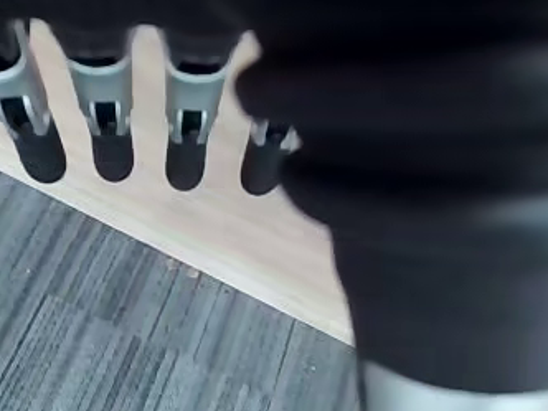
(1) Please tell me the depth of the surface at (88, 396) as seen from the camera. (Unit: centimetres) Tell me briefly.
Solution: The distance between the lens and the surface at (88, 396) is 52.1 cm.
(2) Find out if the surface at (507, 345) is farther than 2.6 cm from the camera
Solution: Yes
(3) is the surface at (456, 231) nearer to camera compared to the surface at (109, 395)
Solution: Yes
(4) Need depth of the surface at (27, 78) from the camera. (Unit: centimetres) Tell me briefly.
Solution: Looking through the camera, the surface at (27, 78) is about 10.7 cm away.
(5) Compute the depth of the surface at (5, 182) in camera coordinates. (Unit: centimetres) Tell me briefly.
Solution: The surface at (5, 182) is at a depth of 57.3 cm.
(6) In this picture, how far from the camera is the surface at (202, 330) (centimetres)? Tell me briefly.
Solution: Seen from the camera, the surface at (202, 330) lies at a depth of 62.0 cm.
